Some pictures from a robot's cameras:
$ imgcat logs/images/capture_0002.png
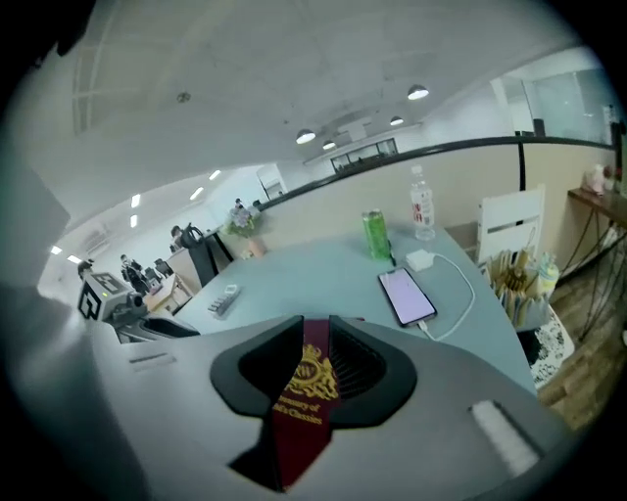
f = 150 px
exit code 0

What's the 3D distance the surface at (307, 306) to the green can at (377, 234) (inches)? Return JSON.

{"answer_in": 10.8}

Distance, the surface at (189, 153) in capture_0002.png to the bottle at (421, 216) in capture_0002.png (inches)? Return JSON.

{"answer_in": 137.7}

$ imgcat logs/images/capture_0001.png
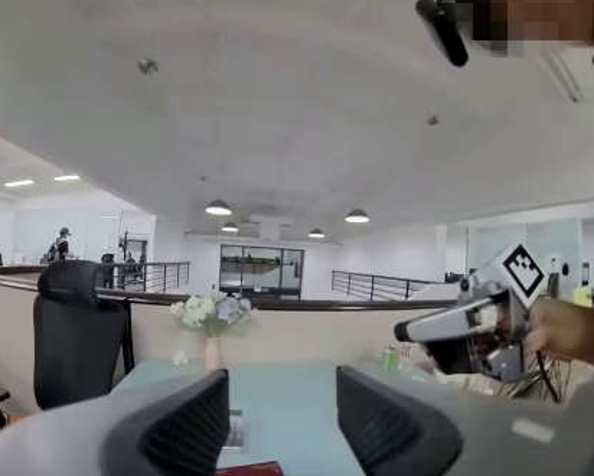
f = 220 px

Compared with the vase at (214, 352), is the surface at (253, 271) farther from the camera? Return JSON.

{"answer": true}

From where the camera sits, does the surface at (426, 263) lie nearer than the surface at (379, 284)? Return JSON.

{"answer": true}

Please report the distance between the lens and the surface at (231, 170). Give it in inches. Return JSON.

{"answer_in": 183.8}

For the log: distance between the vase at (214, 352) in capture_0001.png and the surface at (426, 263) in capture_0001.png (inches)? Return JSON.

{"answer_in": 190.3}

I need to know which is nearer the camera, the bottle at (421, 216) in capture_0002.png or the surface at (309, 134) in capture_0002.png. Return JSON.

{"answer": "bottle at (421, 216) in capture_0002.png"}

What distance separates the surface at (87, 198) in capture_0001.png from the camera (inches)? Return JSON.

{"answer_in": 150.8}

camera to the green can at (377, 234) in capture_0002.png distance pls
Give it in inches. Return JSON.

{"answer_in": 15.2}

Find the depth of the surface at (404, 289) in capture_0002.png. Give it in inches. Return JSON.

{"answer_in": 11.7}

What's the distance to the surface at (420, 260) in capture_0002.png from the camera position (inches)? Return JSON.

{"answer_in": 12.9}

